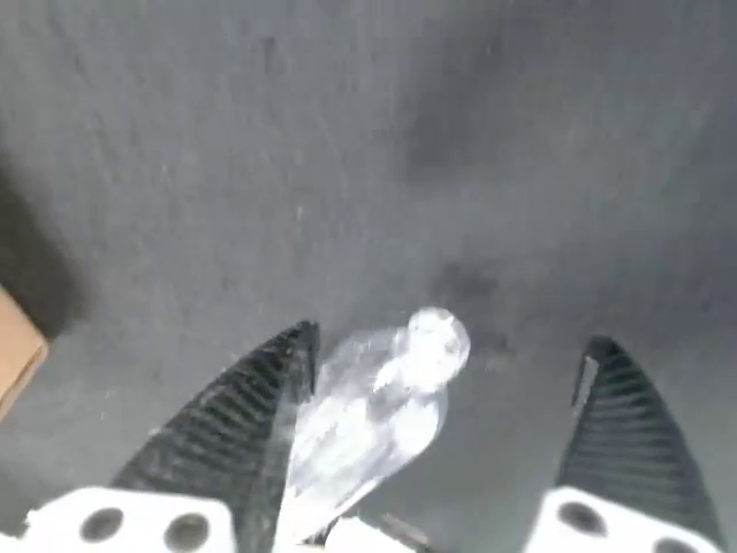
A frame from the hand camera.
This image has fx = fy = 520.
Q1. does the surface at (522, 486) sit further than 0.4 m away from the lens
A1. Nope

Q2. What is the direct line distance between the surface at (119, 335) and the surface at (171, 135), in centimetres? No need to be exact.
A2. Around 9 cm, point to point.

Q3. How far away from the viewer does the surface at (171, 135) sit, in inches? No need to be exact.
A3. It's 6 in away.

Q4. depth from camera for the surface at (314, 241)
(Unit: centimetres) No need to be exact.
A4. It's 16 cm away.

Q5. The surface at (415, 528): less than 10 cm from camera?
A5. Nope

